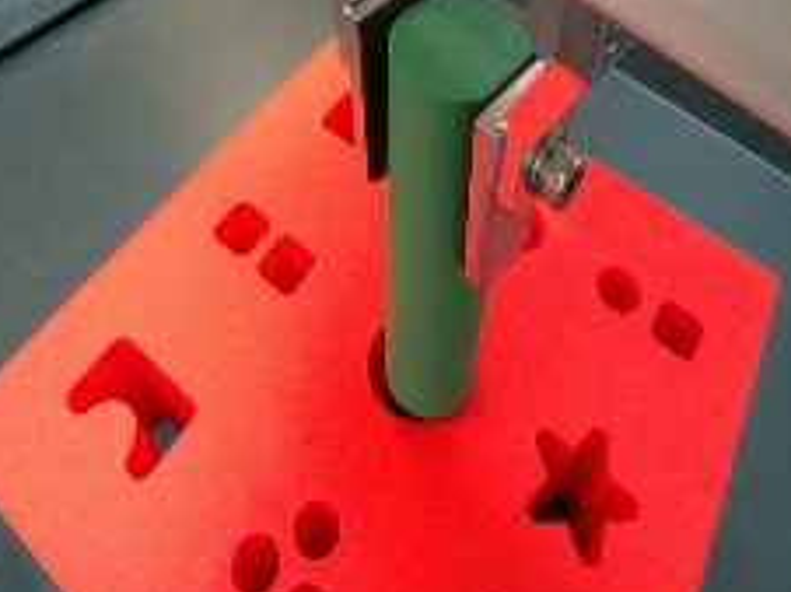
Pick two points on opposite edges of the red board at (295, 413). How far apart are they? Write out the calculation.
True size ≈ 23.6 cm
Edge pixels: (63, 312), (698, 589)
Size in the image = sqrt((698 - 63)^2 + (589 - 312)^2) = 693 px
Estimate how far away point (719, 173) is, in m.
0.33
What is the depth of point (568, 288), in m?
0.22
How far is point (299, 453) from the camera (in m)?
0.19
